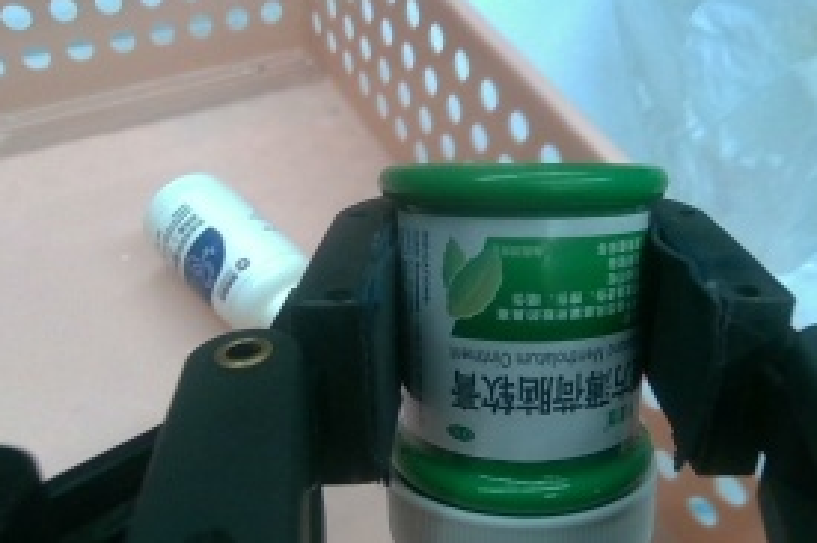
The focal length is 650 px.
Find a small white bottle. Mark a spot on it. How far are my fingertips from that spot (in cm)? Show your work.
Where the fingertips would meet: at (510, 263), depth ≈ 10.8 cm
Small white bottle: at (233, 256), depth ≈ 18.6 cm
Forward = object depth - fingertip depth = 18.6 - 10.8 = 7.8 cm
Right of the fingertips ≈ -7.6 cm
Down from the fingertips ≈ -0.6 cm
Straight-line distance = sqrt(forward^2 + right^2 + down^2) = sqrt(7.8^2 + (-7.6)^2 + (-0.6)^2) = 10.9 cm
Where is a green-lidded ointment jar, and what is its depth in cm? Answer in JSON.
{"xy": [521, 488], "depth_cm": 9.0}
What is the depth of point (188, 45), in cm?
26.3
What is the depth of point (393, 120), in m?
0.243
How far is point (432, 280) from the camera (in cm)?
9.3
